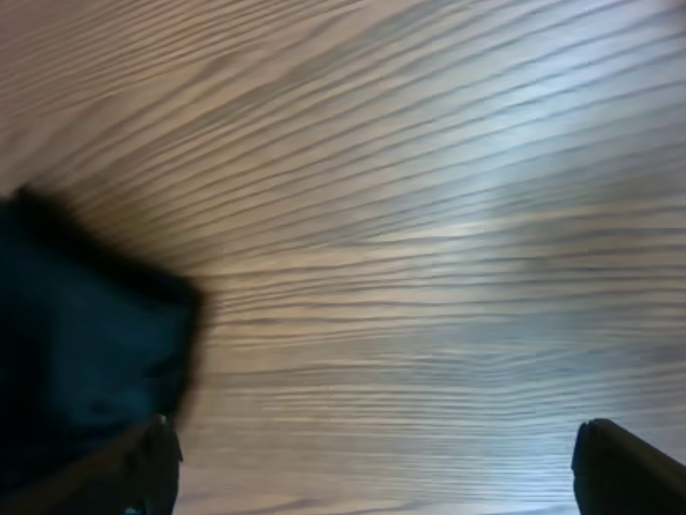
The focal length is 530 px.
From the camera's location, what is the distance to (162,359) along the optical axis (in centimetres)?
32.6

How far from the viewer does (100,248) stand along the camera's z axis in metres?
0.38

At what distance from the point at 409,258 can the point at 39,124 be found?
0.28 meters

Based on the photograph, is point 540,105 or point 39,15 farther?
point 39,15

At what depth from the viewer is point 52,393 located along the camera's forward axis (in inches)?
13.85

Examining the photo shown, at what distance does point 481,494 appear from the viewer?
0.30 metres

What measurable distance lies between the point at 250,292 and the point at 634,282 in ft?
0.72

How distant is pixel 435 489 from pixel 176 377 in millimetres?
175

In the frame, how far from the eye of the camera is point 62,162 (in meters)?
0.38

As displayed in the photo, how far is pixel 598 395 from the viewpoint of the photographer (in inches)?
10.42

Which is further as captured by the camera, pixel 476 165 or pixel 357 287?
pixel 357 287

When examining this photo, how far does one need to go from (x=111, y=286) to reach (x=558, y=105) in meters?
0.27

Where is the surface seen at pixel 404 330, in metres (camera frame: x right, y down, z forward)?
(0.036, 0.041, 0.301)

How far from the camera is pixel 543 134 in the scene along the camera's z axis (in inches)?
9.82

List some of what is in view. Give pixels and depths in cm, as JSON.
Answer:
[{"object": "black shirt", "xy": [21, 336], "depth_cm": 34.7}]

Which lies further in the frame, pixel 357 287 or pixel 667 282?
pixel 357 287

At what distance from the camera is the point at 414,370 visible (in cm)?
30.4

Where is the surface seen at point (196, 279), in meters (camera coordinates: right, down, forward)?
(-0.095, 0.014, 0.353)
